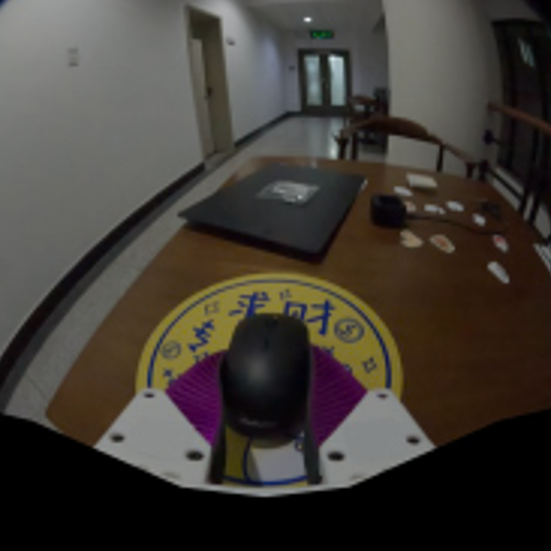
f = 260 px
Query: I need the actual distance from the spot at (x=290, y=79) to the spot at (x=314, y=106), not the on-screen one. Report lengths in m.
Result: 0.95 m
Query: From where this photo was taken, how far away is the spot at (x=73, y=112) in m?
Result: 1.00 m
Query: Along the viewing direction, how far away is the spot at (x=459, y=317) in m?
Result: 0.23 m
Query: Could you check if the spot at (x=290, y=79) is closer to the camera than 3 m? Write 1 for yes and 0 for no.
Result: 0
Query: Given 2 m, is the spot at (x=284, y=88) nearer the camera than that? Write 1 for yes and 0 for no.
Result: 0
